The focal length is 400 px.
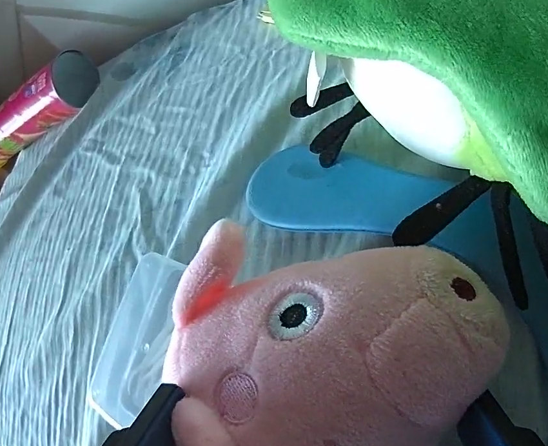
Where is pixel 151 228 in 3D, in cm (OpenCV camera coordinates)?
(-7.7, 0.2, 24.2)

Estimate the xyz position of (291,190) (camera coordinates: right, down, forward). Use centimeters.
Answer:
(0.8, -1.6, 19.3)

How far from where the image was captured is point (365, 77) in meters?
0.121

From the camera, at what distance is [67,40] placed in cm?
39.7

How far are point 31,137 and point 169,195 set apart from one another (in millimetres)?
257

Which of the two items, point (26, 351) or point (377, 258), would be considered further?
point (26, 351)

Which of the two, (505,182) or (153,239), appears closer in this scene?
(505,182)

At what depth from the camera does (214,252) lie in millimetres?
118

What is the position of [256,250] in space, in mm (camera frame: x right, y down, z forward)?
(-9, 13, 197)

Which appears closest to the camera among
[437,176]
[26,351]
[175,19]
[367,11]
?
[367,11]

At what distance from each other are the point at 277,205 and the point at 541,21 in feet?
0.475

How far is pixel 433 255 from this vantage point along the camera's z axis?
0.100m

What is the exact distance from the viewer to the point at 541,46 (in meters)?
0.062

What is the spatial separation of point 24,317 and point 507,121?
0.343m

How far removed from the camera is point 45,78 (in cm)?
32.2

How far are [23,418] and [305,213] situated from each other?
264mm

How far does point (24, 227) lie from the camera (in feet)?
1.094

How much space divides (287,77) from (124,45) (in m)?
0.272

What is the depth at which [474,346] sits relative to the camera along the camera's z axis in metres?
0.082

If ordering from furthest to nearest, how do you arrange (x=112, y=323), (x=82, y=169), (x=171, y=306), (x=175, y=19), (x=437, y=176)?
(x=175, y=19), (x=82, y=169), (x=112, y=323), (x=171, y=306), (x=437, y=176)

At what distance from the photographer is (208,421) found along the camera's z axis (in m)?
0.092

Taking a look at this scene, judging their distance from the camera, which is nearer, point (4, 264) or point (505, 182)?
point (505, 182)

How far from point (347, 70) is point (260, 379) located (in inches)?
4.04
